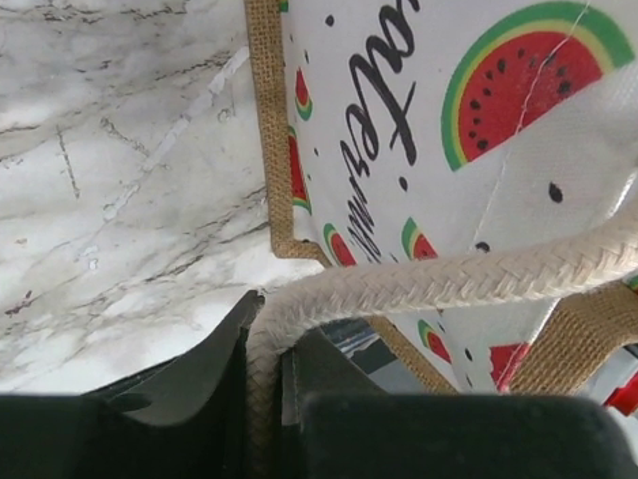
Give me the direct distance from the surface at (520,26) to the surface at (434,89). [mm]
30 mm
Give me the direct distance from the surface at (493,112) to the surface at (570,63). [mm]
22 mm
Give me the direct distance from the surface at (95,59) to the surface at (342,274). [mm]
130 mm
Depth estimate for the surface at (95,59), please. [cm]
17.7 cm
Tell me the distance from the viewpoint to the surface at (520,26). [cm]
11.1 cm
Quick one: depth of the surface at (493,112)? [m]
0.124 m
